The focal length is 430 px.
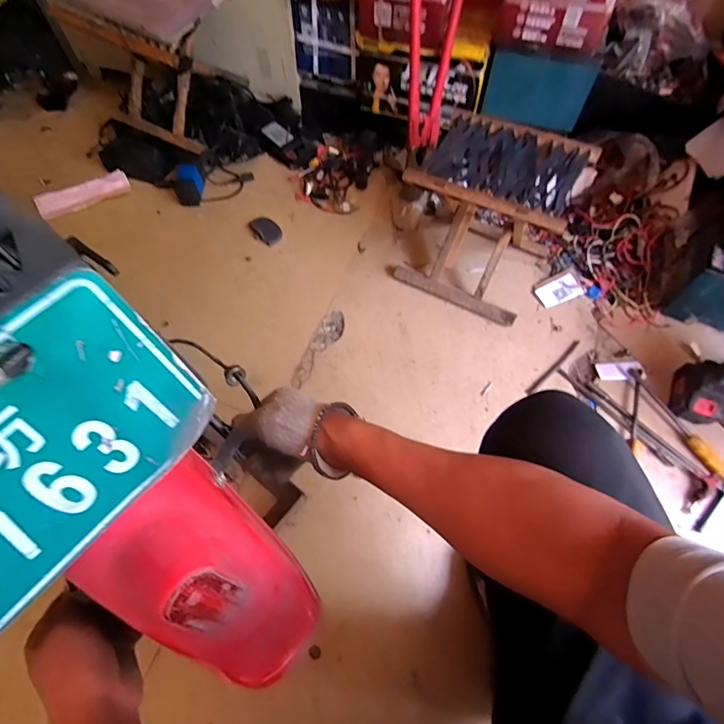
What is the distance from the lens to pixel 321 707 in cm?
66.1

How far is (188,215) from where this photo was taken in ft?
3.816

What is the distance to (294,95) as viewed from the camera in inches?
49.05

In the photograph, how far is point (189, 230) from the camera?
45.22 inches

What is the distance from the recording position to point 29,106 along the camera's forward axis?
4.651 ft

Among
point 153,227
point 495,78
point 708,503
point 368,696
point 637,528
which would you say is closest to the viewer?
point 637,528

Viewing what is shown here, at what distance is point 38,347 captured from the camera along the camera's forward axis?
0.159 metres

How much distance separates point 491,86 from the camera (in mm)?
1012

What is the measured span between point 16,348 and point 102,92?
1.830m

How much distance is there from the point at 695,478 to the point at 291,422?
846 millimetres

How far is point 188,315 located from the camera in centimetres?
99.5

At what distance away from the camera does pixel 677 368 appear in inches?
38.04

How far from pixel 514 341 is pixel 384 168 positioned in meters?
0.634

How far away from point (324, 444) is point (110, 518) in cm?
23.2

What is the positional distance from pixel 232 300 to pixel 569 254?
832mm

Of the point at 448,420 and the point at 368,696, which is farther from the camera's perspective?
the point at 448,420

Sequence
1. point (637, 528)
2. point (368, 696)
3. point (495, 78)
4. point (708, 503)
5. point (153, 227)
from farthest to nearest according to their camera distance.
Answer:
point (153, 227) → point (495, 78) → point (708, 503) → point (368, 696) → point (637, 528)

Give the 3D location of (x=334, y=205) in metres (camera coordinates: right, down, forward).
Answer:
(-0.073, -0.420, 1.147)

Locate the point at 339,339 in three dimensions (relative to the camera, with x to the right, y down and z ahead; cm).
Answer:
(-5.1, -5.0, 96.8)

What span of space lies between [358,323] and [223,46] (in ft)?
2.965

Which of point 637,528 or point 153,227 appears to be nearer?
point 637,528

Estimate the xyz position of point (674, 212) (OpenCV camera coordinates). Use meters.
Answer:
(0.744, -0.355, 1.018)

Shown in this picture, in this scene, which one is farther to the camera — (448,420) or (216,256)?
(216,256)
